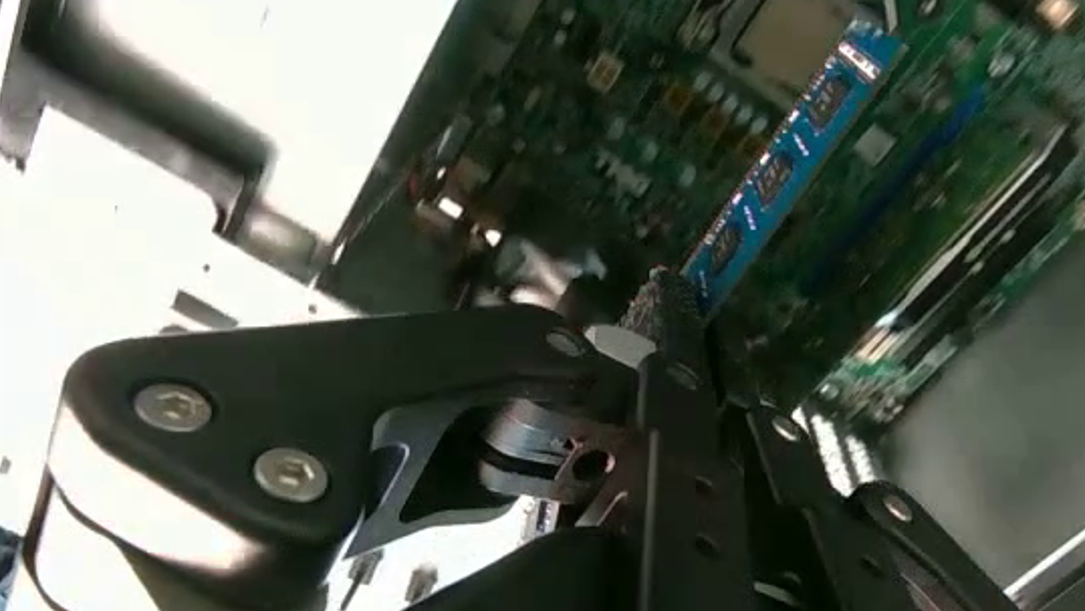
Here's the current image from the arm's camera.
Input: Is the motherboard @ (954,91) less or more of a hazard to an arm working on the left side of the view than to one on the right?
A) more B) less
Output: B
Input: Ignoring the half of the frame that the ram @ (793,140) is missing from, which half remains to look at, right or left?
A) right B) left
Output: A
